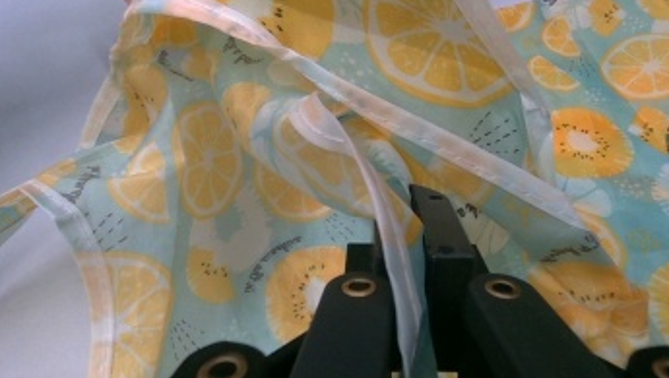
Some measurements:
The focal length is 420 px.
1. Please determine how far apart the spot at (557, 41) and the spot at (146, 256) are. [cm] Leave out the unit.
25.5
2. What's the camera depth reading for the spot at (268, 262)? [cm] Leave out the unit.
19.5
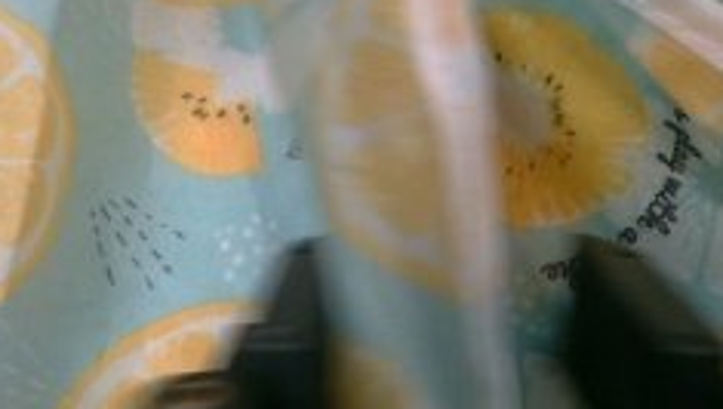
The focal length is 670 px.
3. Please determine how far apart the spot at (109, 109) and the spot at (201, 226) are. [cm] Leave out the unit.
3.3
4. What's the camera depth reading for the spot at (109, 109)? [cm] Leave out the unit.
14.4
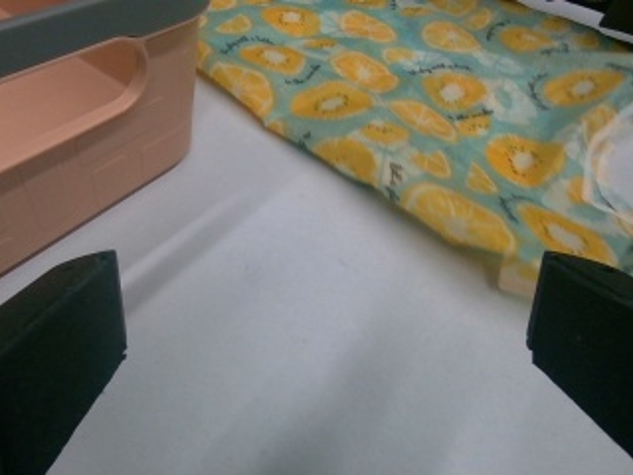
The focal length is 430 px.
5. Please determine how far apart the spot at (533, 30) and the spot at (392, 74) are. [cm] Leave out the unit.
16.7
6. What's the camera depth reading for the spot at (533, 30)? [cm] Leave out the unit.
38.5
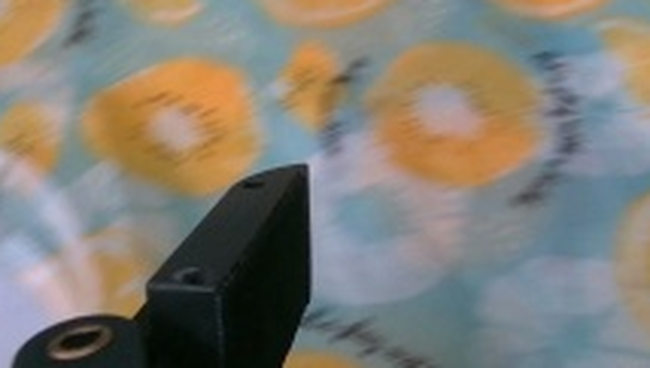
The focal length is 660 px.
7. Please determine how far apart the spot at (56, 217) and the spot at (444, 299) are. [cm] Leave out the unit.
9.9
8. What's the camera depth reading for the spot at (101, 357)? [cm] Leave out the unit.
6.7
